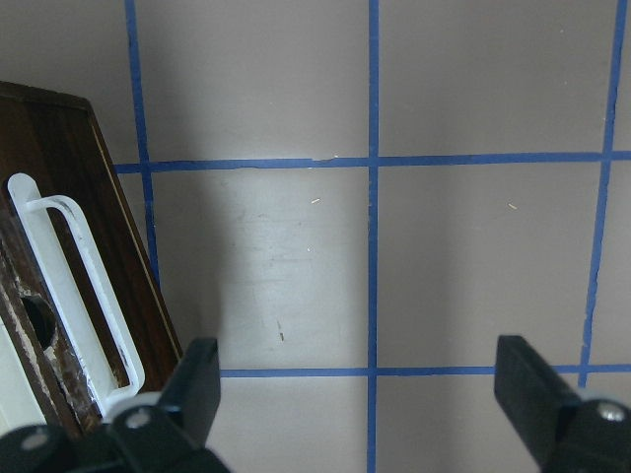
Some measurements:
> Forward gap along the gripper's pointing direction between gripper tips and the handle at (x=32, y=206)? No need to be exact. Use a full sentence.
For the fingertips to be even with the handle at (x=32, y=206), the arm must advance 16 cm.
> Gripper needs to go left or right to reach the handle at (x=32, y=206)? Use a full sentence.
The lateral correction needed for the handle at (x=32, y=206) is to the left.
